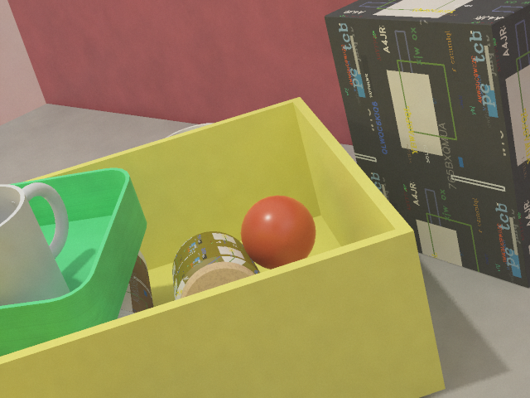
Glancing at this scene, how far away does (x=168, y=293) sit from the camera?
2.536ft

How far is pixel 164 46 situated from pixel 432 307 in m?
0.628

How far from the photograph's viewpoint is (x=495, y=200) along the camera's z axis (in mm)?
637

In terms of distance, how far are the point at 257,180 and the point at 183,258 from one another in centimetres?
16.7

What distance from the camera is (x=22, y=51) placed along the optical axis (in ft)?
9.904

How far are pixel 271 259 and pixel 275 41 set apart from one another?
423mm

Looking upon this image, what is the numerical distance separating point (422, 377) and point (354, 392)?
1.82 inches

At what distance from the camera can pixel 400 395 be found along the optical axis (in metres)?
0.569

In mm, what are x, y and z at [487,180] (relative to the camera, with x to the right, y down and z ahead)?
(161, -14, 635)

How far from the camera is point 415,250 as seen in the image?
530 millimetres

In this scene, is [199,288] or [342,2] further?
[342,2]

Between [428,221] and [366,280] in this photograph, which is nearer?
[366,280]

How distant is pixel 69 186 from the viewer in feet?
2.345

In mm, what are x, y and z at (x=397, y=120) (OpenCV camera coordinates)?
(104, -61, 682)

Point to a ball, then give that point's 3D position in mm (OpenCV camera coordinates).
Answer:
[277,231], at (9, 24, 633)

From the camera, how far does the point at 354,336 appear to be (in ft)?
1.786

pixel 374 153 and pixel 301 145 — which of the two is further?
pixel 301 145

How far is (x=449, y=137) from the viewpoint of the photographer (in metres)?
0.646
